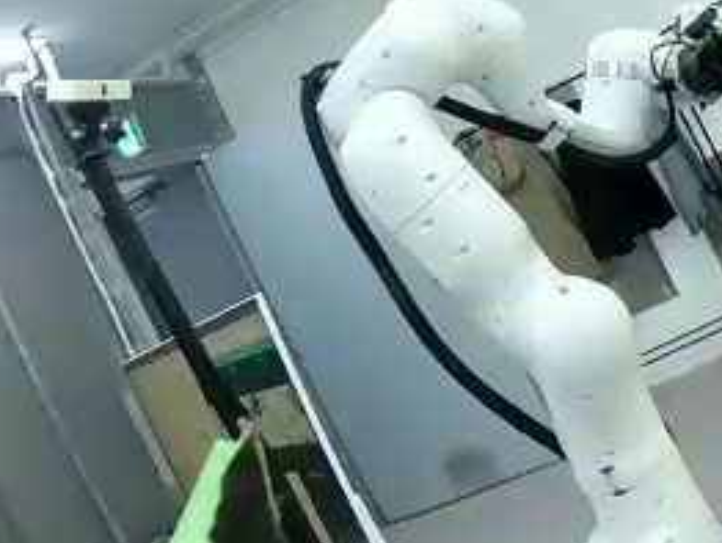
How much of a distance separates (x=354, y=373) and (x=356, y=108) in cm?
351.4

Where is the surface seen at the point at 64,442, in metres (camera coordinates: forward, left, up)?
(3.156, 0.967, -0.559)

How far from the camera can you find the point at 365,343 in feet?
14.475

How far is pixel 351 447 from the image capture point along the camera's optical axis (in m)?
4.537

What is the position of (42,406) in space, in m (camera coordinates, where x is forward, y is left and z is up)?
(3.150, 1.036, -0.446)

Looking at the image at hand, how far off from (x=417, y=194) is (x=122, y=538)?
99.75 inches

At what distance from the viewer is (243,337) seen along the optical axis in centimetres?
109.1

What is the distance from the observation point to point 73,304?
353.5 centimetres

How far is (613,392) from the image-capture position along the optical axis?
961mm

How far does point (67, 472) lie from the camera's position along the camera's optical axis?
309.3 cm

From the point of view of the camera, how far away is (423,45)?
977 millimetres

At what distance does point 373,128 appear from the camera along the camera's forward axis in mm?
974

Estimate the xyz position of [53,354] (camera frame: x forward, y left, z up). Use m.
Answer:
(3.301, 1.040, -0.290)

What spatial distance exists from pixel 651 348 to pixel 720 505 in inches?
59.22

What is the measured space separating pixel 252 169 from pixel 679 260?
1.909 metres

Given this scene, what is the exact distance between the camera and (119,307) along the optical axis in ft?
11.963
